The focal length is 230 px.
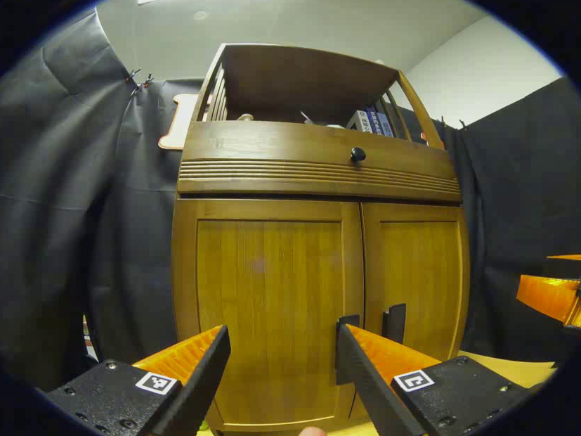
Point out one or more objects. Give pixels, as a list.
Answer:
- white ceiling (270, 32)

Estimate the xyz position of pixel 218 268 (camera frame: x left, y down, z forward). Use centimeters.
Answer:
(8.6, 6.8, 25.4)

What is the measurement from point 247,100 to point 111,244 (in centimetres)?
73.8

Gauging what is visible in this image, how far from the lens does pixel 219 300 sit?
243 mm

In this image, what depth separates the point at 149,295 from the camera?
55.6 centimetres

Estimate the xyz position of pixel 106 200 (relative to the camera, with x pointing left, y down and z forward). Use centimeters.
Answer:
(62.3, -7.7, 57.4)

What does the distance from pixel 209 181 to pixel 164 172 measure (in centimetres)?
52.9

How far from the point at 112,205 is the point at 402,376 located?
83.2cm

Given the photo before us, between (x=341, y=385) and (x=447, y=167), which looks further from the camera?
(x=447, y=167)

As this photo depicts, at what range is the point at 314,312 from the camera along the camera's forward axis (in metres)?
0.26

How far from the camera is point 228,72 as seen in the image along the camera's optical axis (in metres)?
0.56

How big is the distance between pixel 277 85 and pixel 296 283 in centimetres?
71.0

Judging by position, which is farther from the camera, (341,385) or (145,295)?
(145,295)

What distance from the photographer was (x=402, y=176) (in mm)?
343

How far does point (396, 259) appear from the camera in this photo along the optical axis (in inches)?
11.57

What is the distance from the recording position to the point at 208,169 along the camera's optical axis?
287 millimetres

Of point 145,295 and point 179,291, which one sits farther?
point 145,295

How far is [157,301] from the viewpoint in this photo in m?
0.56
